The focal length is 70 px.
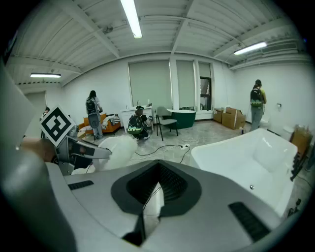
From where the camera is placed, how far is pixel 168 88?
2651 millimetres

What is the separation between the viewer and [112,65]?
7.133 ft

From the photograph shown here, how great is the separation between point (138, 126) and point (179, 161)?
1.041 m

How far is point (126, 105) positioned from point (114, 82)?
41.04 inches

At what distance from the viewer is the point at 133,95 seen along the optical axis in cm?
264.8

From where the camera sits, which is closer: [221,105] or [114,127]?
[114,127]

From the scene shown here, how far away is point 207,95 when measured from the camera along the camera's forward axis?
2871 millimetres

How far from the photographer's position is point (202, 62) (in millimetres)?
2292

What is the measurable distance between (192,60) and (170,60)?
93.9 cm

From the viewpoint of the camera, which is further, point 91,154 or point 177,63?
point 177,63

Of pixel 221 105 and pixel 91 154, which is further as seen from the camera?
pixel 221 105

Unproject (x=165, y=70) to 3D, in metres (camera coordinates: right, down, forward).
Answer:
(0.280, -2.065, 2.437)

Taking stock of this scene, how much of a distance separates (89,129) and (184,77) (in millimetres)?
4163

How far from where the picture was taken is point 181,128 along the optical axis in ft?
7.723

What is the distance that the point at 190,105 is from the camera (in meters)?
2.856

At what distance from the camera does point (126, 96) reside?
254.5cm

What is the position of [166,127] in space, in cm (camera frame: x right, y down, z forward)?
(29.0, 12.3, 254.9)

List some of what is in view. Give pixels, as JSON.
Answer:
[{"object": "bathtub", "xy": [255, 147]}]
